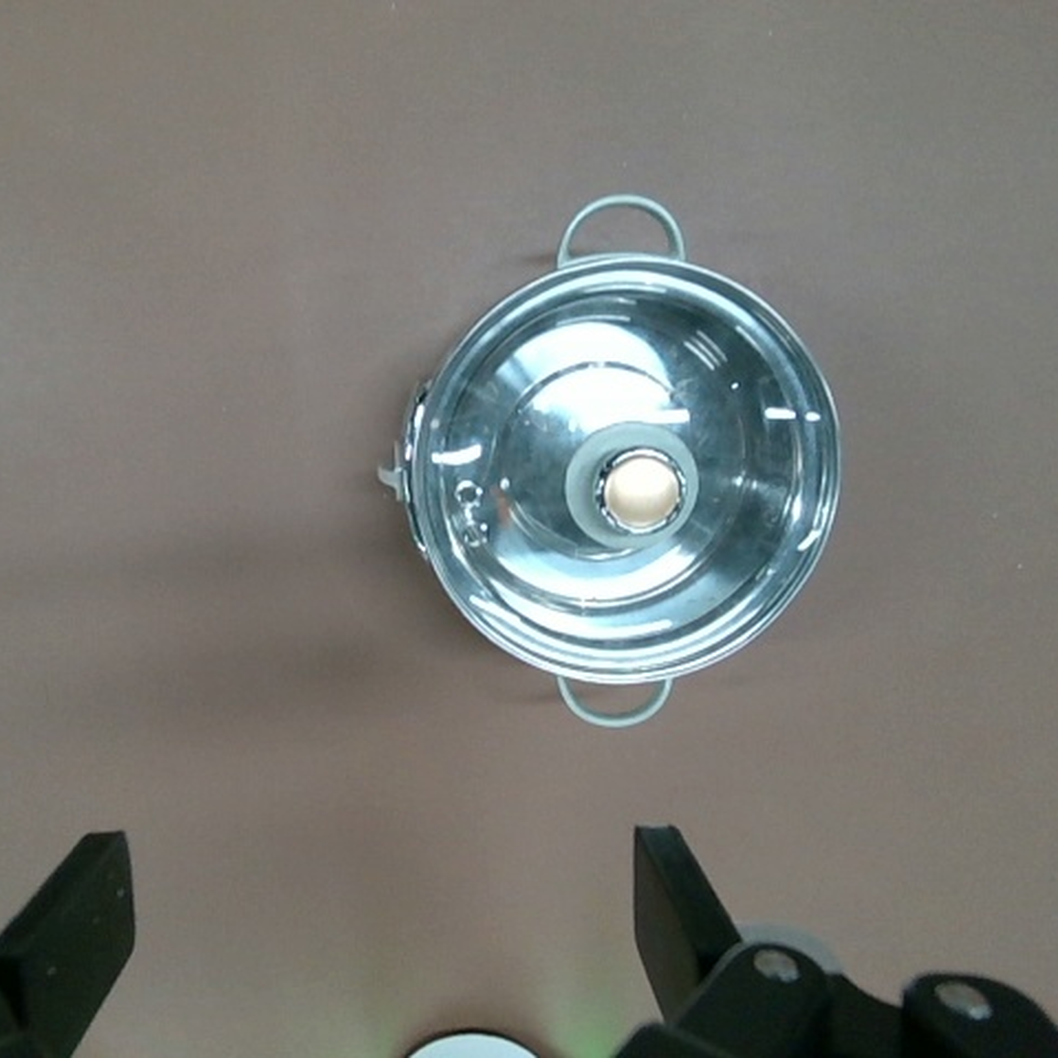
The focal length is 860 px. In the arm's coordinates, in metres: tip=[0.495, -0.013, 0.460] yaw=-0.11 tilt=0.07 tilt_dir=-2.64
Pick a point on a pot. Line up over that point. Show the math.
Pot: pixel (613, 474)
Where the gripper would land: (449, 543)
Gap right in the picture ≈ 0.086 m
Gap up in the picture ≈ 0.046 m
Picture right, in the arm's axes = (cos(yaw), sin(yaw)) = (cos(-0.11), sin(-0.11)) = (0.994, -0.110)
Picture up, in the arm's axes = (-sin(yaw), cos(yaw)) = (0.110, 0.994)
Move = gap right * picture right + gap up * picture up = 0.086 * (0.994, -0.110) + 0.046 * (0.110, 0.994) = (0.091, 0.036) m
Goal = tip + move = (0.495, -0.013) + (0.091, 0.036) = (0.586, 0.023) m
Distance to move = sqrt(0.091^2 + 0.036^2) = 0.098 m
Lined up before moving (within 0.02 m)? 0.098 >= 0.02, so no
